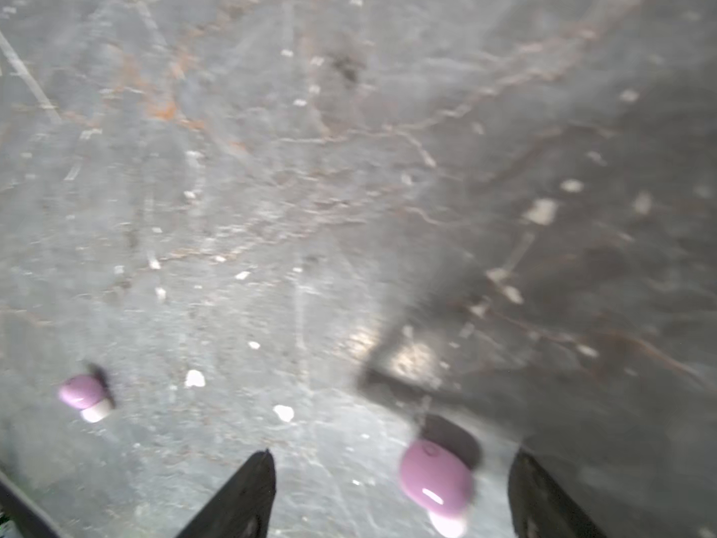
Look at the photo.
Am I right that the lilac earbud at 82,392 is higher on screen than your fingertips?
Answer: Yes
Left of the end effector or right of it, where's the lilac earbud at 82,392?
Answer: Left
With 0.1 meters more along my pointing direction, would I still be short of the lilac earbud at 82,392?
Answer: No
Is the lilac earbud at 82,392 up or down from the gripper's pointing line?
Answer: Down
